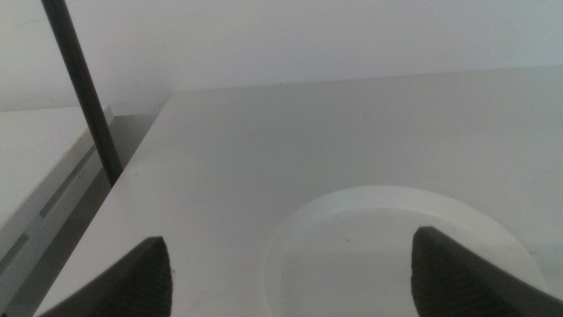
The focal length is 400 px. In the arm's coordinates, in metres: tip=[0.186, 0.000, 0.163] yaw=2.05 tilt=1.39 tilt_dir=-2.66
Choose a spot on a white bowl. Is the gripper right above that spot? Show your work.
White bowl: pixel (397, 251)
Where the gripper would land: below the picture
Offset right in the picture: about 0.081 m
Offset up in the picture: about 0.141 m
Picture right, in the arm's axes = (cos(yaw), sin(yaw)) = (cos(2.05), sin(2.05)) = (-0.461, 0.887)
Picture up, in the arm's axes = (-sin(yaw), cos(yaw)) = (-0.887, -0.461)
Move = offset right * picture right + offset up * picture up = 0.081 * (-0.461, 0.887) + 0.141 * (-0.887, -0.461) = (-0.162, 0.007) m
New position = tip + move = (0.186, 0.000) + (-0.162, 0.007) = (0.024, 0.007) m
Length of the move = sqrt((-0.162)^2 + 0.007^2) = 0.162 m
Lined up (within 0.02 m)? 0.162 >= 0.02, so no
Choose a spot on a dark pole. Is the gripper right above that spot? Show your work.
Dark pole: pixel (84, 88)
Where the gripper would land: below the picture
Offset right in the picture: about -0.195 m
Offset up in the picture: about 0.285 m
Picture right, in the arm's axes = (cos(yaw), sin(yaw)) = (cos(2.05), sin(2.05)) = (-0.461, 0.887)
Picture up, in the arm's axes = (-sin(yaw), cos(yaw)) = (-0.887, -0.461)
Move = offset right * picture right + offset up * picture up = -0.195 * (-0.461, 0.887) + 0.285 * (-0.887, -0.461) = (-0.163, -0.304) m
New position = tip + move = (0.186, 0.000) + (-0.163, -0.304) = (0.023, -0.304) m
Length of the move = sqrt((-0.163)^2 + (-0.304)^2) = 0.345 m
Lined up (within 0.02 m)? 0.345 >= 0.02, so no
